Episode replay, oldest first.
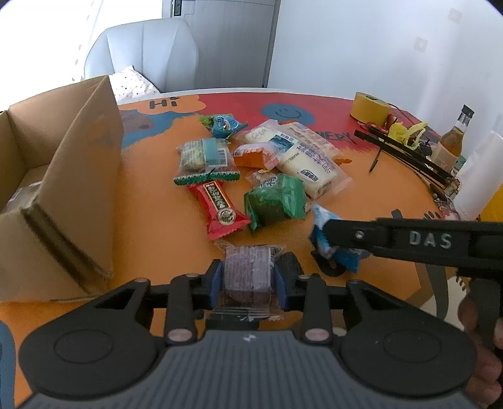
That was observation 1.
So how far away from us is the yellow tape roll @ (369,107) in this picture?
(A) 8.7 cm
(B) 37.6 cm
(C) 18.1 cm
(B) 37.6 cm
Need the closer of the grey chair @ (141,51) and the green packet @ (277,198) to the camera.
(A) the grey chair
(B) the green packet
(B) the green packet
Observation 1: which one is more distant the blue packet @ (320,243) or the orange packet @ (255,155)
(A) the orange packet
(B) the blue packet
(A) the orange packet
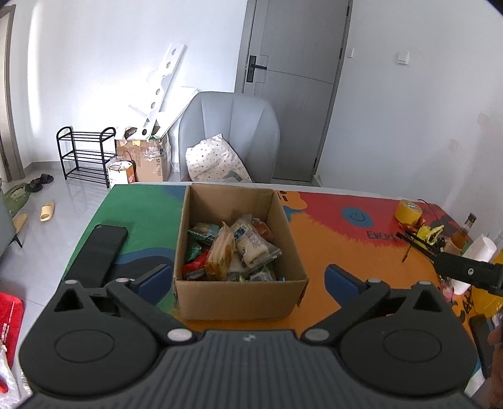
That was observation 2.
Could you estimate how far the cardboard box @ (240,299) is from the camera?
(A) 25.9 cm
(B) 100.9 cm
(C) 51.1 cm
(A) 25.9 cm
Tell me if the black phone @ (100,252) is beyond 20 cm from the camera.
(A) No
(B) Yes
(B) Yes
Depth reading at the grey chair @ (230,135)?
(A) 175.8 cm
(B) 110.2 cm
(B) 110.2 cm
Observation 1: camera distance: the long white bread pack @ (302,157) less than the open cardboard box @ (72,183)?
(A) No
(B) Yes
(A) No
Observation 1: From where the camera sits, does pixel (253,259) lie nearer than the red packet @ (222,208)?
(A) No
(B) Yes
(B) Yes
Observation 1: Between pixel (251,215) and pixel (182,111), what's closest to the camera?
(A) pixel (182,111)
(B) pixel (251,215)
(B) pixel (251,215)
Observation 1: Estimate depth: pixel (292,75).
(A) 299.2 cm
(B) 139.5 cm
(B) 139.5 cm
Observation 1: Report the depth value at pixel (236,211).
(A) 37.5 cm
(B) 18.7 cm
(B) 18.7 cm
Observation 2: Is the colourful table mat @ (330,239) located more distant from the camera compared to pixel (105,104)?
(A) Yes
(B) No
(B) No
